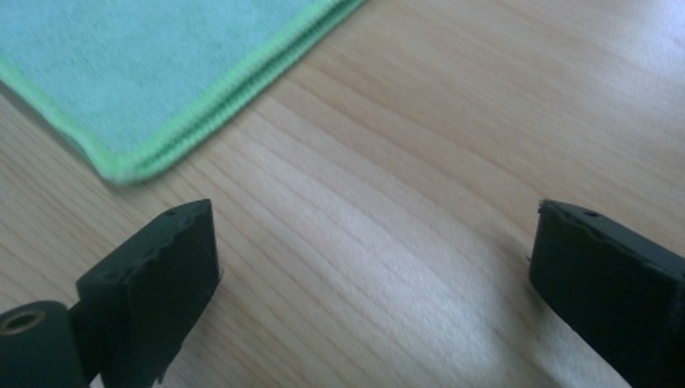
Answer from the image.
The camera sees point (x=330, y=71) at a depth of 140 millimetres.
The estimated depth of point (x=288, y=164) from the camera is 121 millimetres.
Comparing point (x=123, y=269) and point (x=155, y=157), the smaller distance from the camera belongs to point (x=123, y=269).
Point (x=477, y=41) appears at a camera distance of 145 millimetres.
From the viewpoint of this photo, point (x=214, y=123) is 129 millimetres away.
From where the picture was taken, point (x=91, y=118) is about 132 millimetres away.
